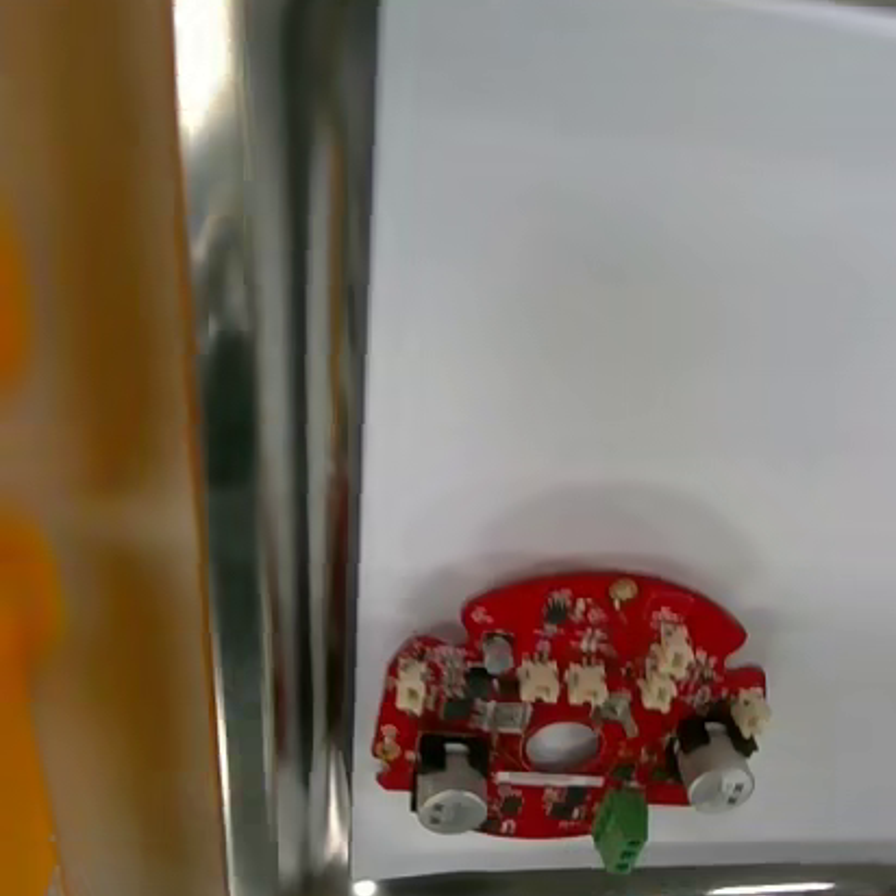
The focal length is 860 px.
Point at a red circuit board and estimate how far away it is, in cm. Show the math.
Position in the image: (631, 662)
Opposite edges: (376, 731), (764, 679)
Apparent size = sqrt((764 - 376)^2 + (731 - 679)^2) = 391 px
Real size: about 9.2 cm
Distance = focal length * real size / apparent size = 860 * 9.2 / 391 = 20.2 cm
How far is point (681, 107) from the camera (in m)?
0.15
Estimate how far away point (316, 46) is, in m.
0.14
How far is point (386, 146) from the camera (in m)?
0.15
